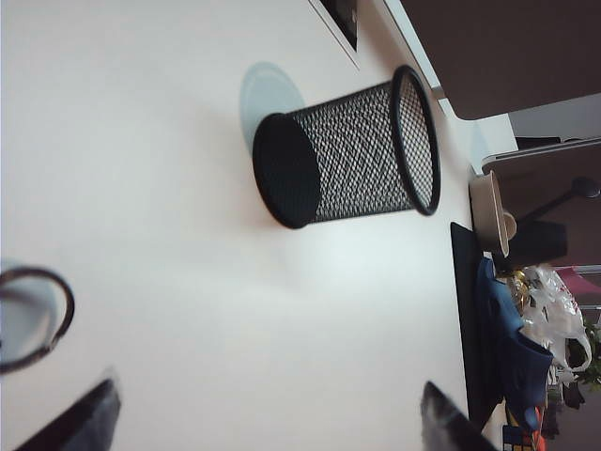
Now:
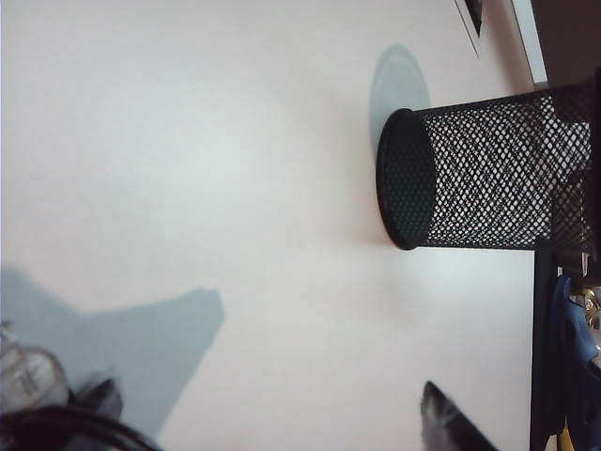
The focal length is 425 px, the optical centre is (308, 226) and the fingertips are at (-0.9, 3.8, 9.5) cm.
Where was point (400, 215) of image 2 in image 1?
[284, 200]
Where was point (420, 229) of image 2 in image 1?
[307, 210]
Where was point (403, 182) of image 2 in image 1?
[279, 172]
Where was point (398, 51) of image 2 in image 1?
[266, 67]
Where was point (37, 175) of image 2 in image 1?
out of view
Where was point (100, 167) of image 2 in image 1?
out of view
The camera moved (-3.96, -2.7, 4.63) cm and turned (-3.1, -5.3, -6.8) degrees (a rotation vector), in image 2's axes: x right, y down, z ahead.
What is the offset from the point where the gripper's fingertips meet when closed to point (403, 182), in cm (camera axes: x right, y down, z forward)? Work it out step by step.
In image 1: (279, 172)
Lens distortion: small
Corrected for the turn = (279, 172) rotated by (3.1, 5.3, 6.8) degrees = (326, 148)
Parallax in x = 326 - 403 = -77 px
Pixels from centre = 326 - 308 = 18 px
Depth = (focal length * move right - pixels from centre * move ahead) / parallax = (425 * (-3.96) - 18 * 4.63) / (-77) = (-1683 - 83.34) / (-77) = -1766.34 / (-77) = 22.9 cm
Right of the camera = (x - centre x) * depth / focal length = (403 - 308) * 22.9 / 425 = 5.1 cm
Down from the camera = (y - centre y) * depth / focal length = (182 - 226) * 22.9 / 425 = -2.4 cm
Offset = (right, down, depth) - fingertips = (5.1, -2.4, 22.9) - (-0.9, 3.8, 9.5) = (6.0, -6.2, 13.4) cm
Would the fingertips close on that exact spot? no
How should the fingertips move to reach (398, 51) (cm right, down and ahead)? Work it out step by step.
In image 1: (266, 67)
Lens distortion: small
Corrected for the turn = (266, 67) rotated by (3.1, 5.3, 6.8) degrees = (326, 39)
Parallax in x = 326 - 398 = -72 px
Pixels from centre = 326 - 308 = 18 px
Depth = (focal length * move right - pixels from centre * move ahead) / parallax = (425 * (-3.96) - 18 * 4.63) / (-72) = (-1683 - 83.34) / (-72) = -1766.34 / (-72) = 24.5 cm
Right of the camera = (x - centre x) * depth / focal length = (398 - 308) * 24.5 / 425 = 5.2 cm
Down from the camera = (y - centre y) * depth / focal length = (51 - 226) * 24.5 / 425 = -10.1 cm
Offset = (right, down, depth) - fingertips = (5.2, -10.1, 24.5) - (-0.9, 3.8, 9.5) = (6.1, -13.9, 15.0) cm
Would the fingertips close on that exact spot? no
